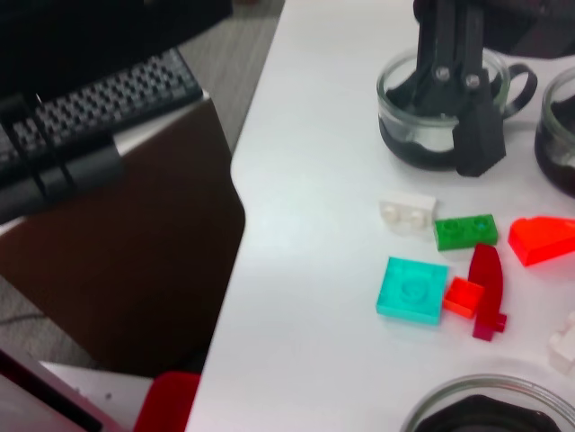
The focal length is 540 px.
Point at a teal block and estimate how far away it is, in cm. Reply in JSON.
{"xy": [412, 290], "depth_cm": 28.2}
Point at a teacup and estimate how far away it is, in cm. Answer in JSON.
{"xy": [426, 137], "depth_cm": 30.8}
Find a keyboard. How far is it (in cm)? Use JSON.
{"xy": [109, 94], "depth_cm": 74.8}
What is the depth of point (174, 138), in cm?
73.8
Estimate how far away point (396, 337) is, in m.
0.277
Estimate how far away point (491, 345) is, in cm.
26.5
